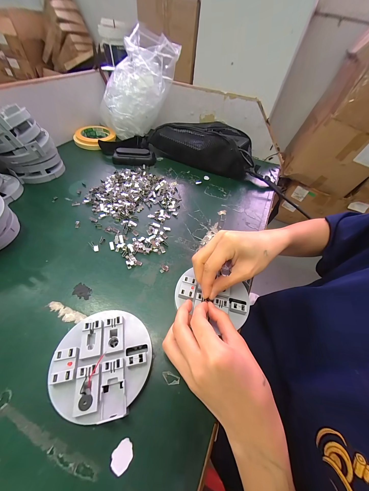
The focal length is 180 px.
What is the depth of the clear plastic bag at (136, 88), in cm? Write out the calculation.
Opposite edges: (161, 35), (121, 140)
Actual size ≈ 30.6 cm
Size in the image = sqrt((161 - 121)^2 + (140 - 35)^2) = 112 px
Depth = focal length * actual size / size in the image = 180 * 30.6 / 112 = 49.2 cm
